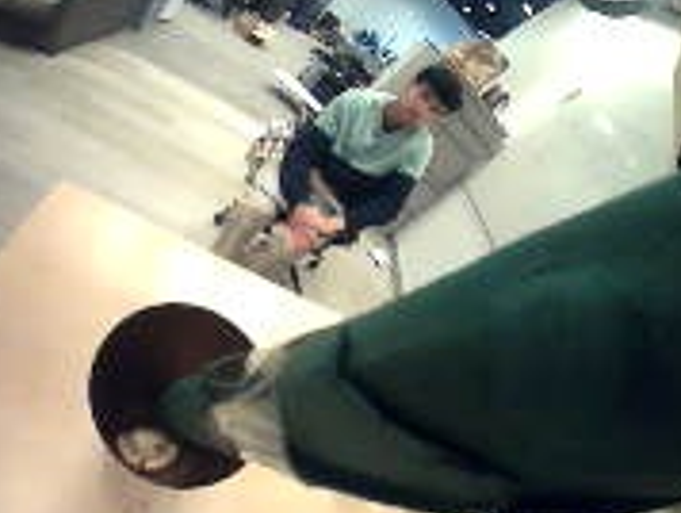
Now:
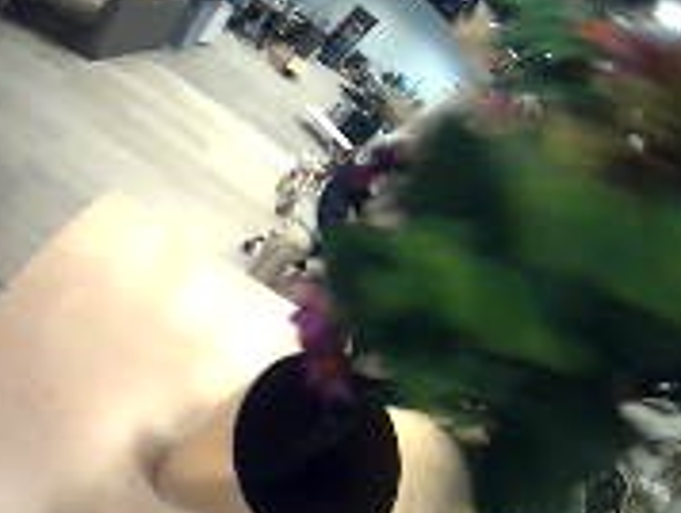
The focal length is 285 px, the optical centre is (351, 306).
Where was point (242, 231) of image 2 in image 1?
[212, 204]
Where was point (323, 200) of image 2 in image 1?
[285, 163]
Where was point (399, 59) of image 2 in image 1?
[372, 16]
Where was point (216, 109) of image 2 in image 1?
[180, 84]
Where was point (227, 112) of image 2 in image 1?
[192, 87]
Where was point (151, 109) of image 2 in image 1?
[113, 93]
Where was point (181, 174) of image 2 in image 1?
[148, 154]
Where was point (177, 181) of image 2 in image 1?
[144, 162]
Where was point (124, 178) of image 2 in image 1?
[91, 166]
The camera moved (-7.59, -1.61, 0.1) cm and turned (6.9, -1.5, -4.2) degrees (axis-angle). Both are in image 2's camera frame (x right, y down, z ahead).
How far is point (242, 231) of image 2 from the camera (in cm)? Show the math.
In image 1: (212, 204)
Lens distortion: too large to triangulate
Estimated depth: about 158.6 cm
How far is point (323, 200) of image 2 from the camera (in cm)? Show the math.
In image 1: (285, 163)
Lens distortion: too large to triangulate
Estimated depth: about 106.0 cm
